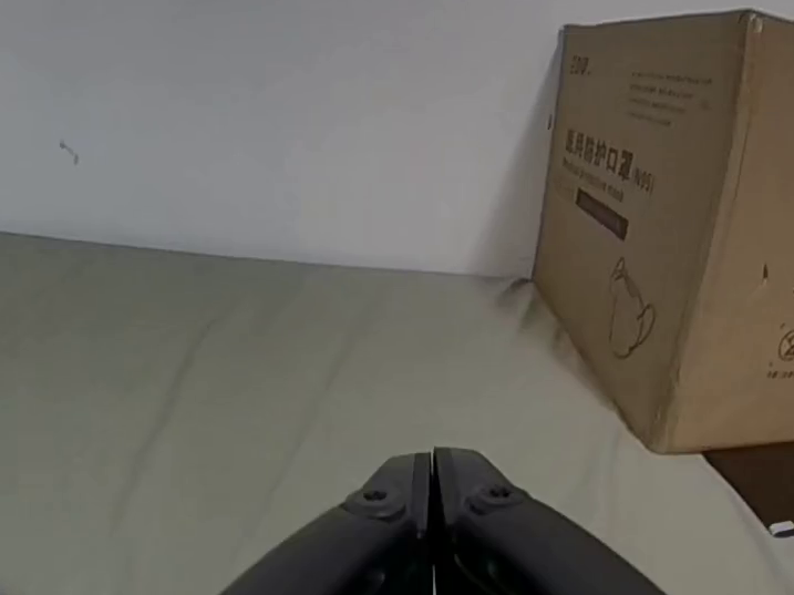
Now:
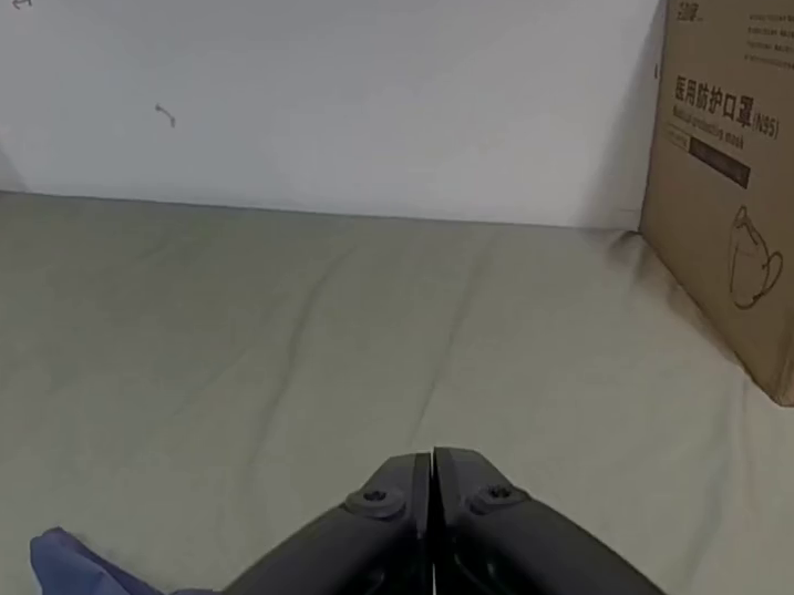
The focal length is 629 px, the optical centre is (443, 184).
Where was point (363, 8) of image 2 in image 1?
[263, 54]
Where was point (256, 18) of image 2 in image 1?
[159, 60]
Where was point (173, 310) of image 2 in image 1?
[63, 349]
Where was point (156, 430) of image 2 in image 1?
[37, 465]
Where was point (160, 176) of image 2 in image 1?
[62, 213]
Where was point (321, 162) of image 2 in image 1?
[219, 205]
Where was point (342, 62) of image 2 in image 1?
[241, 107]
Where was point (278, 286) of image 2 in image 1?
[166, 328]
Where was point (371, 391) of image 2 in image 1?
[244, 434]
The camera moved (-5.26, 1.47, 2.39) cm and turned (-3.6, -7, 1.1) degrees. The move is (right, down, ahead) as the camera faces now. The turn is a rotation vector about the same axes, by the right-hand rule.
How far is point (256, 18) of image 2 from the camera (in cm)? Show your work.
In image 1: (159, 60)
Lens distortion: too large to triangulate
Depth ≈ 108.6 cm
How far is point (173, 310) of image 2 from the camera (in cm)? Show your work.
In image 1: (63, 349)
Lens distortion: too large to triangulate
Depth ≈ 73.0 cm
